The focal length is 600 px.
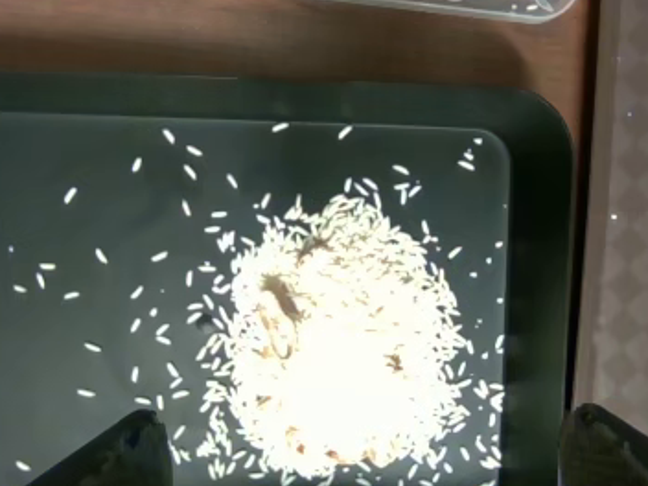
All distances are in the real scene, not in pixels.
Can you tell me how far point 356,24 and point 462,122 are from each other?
0.193 ft

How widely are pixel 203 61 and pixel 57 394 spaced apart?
0.146m

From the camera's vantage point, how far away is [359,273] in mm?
243

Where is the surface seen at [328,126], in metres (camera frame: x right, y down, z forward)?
(0.002, -0.047, 0.240)

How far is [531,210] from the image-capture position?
233mm

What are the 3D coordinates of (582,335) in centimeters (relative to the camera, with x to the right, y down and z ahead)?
(10.9, 3.9, 24.7)

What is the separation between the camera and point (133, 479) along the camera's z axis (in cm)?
8.8

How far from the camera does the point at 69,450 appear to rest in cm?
24.9

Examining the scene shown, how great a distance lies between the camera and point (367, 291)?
0.244 metres

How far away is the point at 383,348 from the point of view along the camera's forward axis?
0.245 m

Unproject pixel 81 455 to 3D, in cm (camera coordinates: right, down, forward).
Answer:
(-3.1, 2.8, 8.0)

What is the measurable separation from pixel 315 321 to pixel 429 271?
51 mm

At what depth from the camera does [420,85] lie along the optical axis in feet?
0.695

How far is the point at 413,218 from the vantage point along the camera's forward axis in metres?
0.243

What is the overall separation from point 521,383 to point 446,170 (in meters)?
0.094

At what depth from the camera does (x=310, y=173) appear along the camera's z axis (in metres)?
0.242

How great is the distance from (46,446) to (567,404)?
0.213 meters

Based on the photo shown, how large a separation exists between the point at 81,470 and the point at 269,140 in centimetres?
17.8
